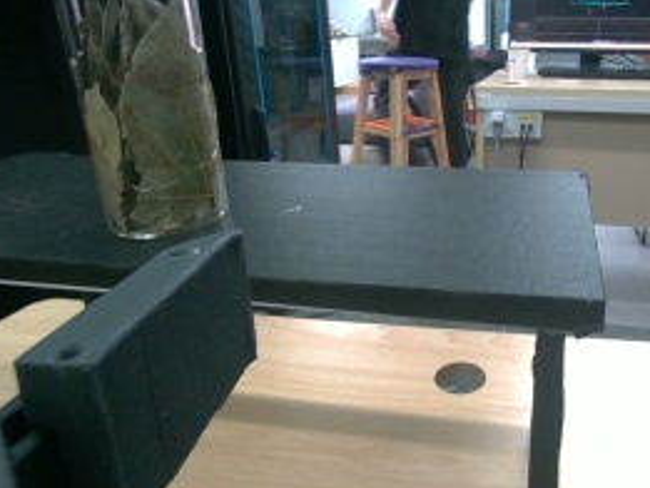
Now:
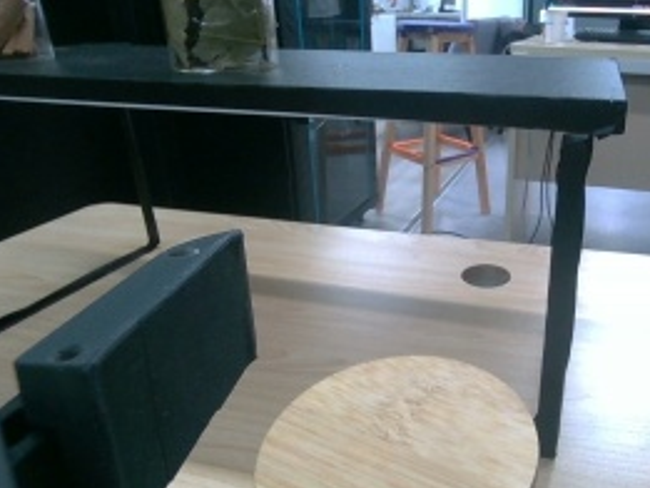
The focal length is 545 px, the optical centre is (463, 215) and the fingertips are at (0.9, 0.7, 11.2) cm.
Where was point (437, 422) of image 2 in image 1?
out of view
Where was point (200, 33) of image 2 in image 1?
[138, 197]
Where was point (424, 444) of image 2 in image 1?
out of view
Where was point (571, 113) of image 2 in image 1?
[547, 308]
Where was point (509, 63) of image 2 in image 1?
[476, 197]
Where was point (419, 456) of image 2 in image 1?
out of view
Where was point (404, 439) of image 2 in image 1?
out of view
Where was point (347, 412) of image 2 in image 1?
out of view
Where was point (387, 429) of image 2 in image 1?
out of view
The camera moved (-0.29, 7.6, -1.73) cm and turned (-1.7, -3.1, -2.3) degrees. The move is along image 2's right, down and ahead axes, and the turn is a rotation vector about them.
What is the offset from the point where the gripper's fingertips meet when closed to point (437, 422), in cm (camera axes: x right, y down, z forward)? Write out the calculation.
In image 1: out of view, so can't triangulate
Depth by eye: about 12.8 cm
Right of the camera = (x - centre x) * depth / focal length = (437 - 463) * 12.8 / 545 = -0.6 cm
Down from the camera = (y - centre y) * depth / focal length = (422 - 215) * 12.8 / 545 = 4.9 cm
Offset = (right, down, depth) - fingertips = (-0.6, 4.9, 12.8) - (0.9, 0.7, 11.2) = (-1.5, 4.2, 1.6) cm
Between the fingers? no
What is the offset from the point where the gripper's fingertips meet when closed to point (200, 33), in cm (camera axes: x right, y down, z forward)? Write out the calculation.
In image 1: (138, 197)
Lens distortion: small
Corrected for the turn = (138, 197) rotated by (1.7, 3.1, 2.3) degrees = (177, 169)
Disparity in y = 169 - 33 = 136 px
Pixels from centre = 169 - 215 = -46 px
Depth = (focal length * move down - pixels from centre * move ahead) / disparity = (545 * 7.6 - (-46) * (-1.73)) / 136 = (4142 - 79.58) / 136 = 4062.42 / 136 = 29.9 cm
Right of the camera = (x - centre x) * depth / focal length = (200 - 463) * 29.9 / 545 = -14.4 cm
Down from the camera = (y - centre y) * depth / focal length = (33 - 215) * 29.9 / 545 = -10.0 cm
Offset = (right, down, depth) - fingertips = (-14.4, -10.0, 29.9) - (0.9, 0.7, 11.2) = (-15.3, -10.7, 18.7) cm
Between the fingers? no
